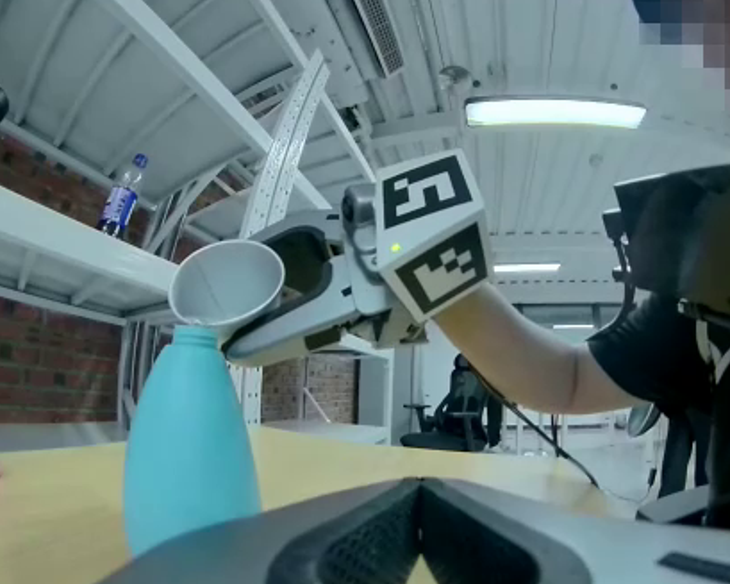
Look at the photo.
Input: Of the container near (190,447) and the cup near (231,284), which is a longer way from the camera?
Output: the cup
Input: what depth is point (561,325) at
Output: around 3.95 metres
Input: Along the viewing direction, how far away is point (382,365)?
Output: around 2.31 metres
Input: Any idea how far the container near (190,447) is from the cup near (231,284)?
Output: around 0.12 metres
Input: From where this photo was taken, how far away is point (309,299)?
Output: around 0.18 metres
